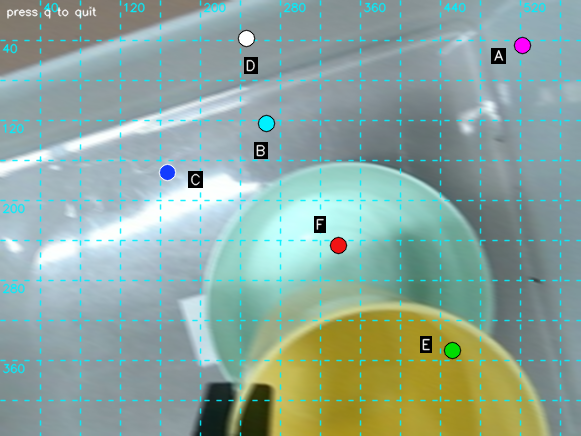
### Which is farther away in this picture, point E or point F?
point F

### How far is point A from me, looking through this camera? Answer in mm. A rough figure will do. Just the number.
253

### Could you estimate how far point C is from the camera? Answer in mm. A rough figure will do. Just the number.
291

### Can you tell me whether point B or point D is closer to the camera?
point D

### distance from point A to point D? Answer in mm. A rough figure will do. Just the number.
121

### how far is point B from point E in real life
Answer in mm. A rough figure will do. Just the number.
147

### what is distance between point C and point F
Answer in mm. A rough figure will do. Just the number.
91

